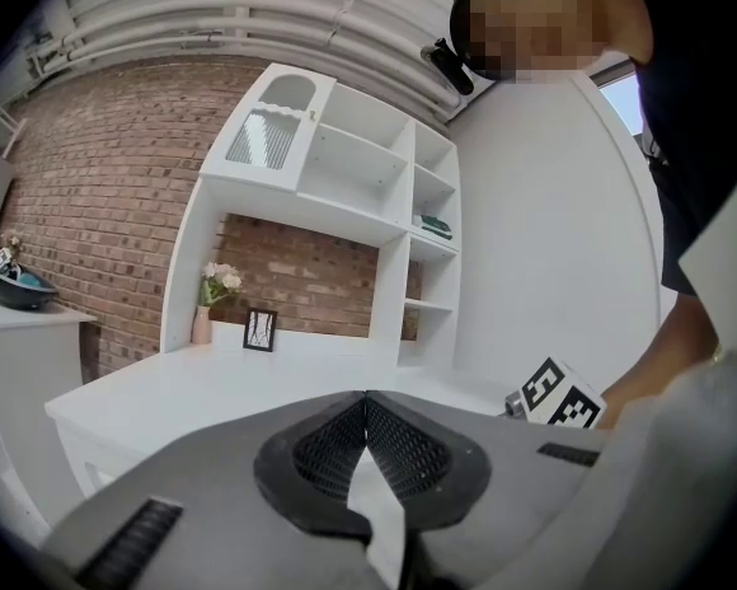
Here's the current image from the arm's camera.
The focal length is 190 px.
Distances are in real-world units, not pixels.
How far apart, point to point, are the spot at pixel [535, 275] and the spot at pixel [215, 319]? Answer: I get 150.9 cm.
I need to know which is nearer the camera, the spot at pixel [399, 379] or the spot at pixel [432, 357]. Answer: That would be the spot at pixel [399, 379].
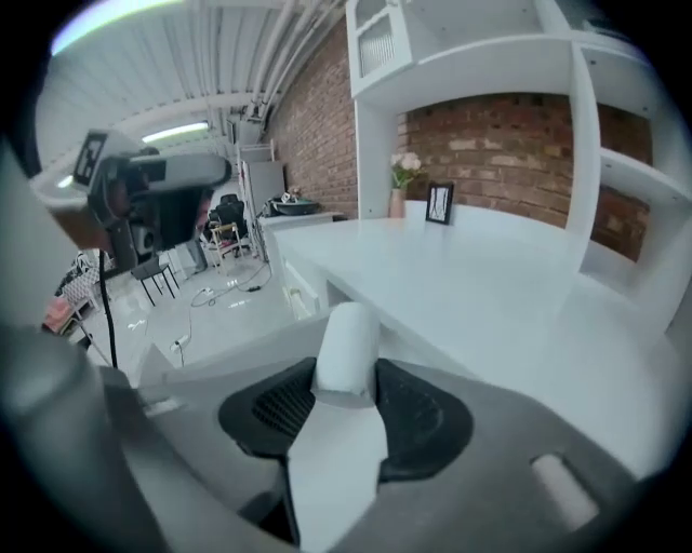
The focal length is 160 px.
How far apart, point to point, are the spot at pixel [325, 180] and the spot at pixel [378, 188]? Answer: I get 98.5 cm.
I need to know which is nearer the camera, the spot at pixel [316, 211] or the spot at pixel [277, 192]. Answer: That would be the spot at pixel [316, 211].
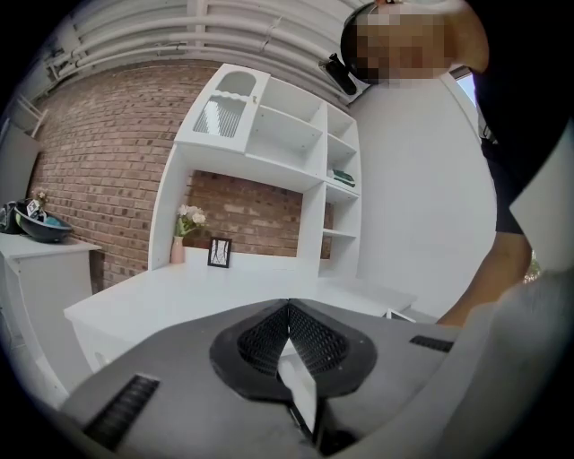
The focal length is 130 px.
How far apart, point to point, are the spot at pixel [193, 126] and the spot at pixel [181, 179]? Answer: I get 27.1 cm.
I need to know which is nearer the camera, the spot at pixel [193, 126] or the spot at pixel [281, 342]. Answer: That would be the spot at pixel [281, 342].
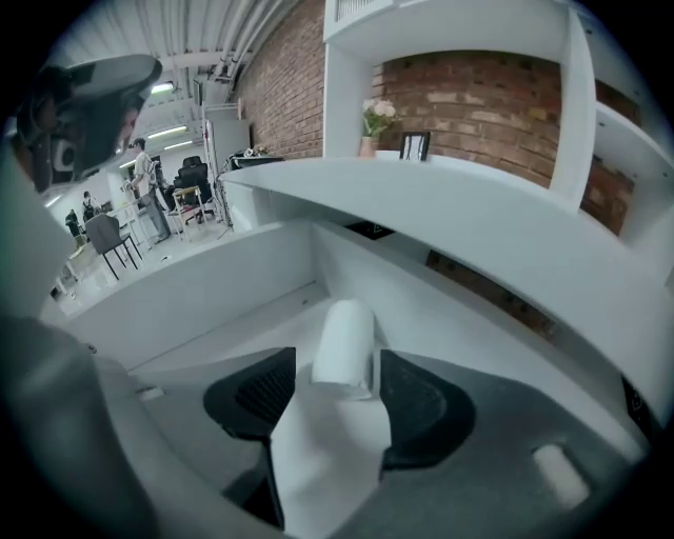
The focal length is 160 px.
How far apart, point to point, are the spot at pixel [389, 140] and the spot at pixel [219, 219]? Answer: I get 270.2 cm.
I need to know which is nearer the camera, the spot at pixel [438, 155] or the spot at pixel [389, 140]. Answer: That would be the spot at pixel [438, 155].
